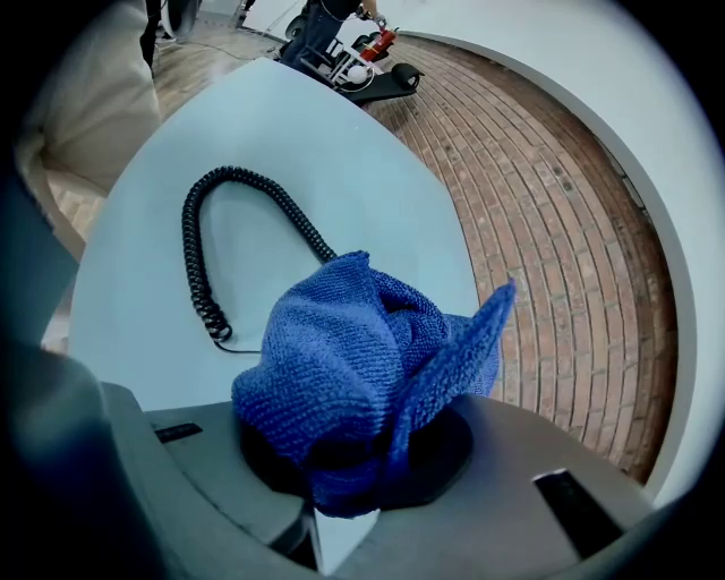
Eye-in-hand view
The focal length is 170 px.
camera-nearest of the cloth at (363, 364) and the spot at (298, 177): the cloth at (363, 364)
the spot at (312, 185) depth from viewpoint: 17.3 centimetres
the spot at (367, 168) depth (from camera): 25.7 centimetres
